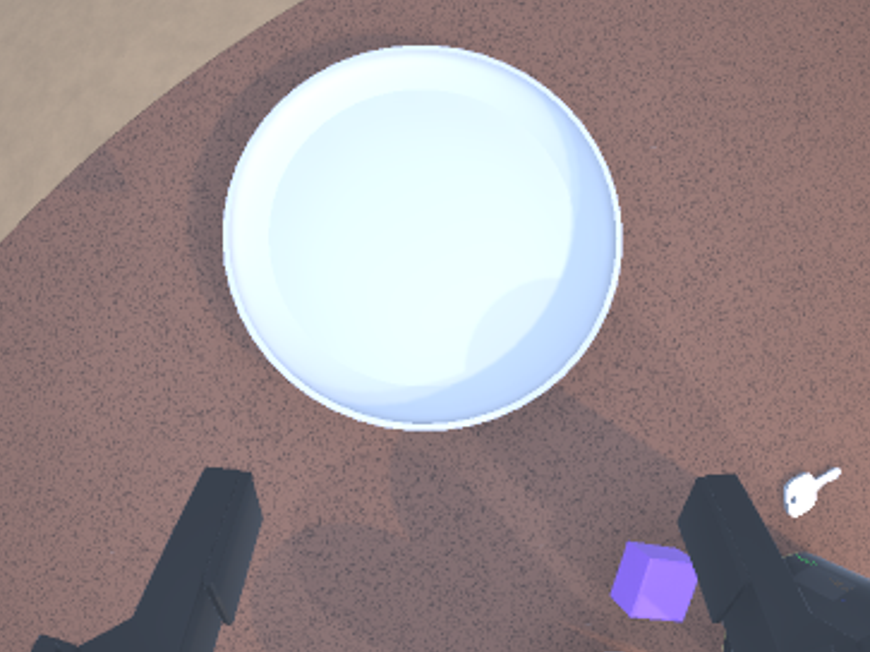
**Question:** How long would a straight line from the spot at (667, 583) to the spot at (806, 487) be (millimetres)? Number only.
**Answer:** 97

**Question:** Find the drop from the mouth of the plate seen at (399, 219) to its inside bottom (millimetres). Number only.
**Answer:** 11

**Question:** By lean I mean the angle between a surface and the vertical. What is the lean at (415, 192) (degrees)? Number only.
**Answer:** 90

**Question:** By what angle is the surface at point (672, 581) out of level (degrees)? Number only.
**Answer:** 0

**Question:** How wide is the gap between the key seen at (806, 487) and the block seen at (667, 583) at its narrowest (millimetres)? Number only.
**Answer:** 64

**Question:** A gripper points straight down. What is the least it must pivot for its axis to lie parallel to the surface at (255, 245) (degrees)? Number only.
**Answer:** 67

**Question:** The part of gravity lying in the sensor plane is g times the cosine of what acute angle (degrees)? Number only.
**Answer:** 85

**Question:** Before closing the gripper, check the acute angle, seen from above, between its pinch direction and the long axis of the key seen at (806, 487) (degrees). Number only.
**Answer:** 19

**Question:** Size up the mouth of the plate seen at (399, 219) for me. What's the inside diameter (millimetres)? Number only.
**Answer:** 153

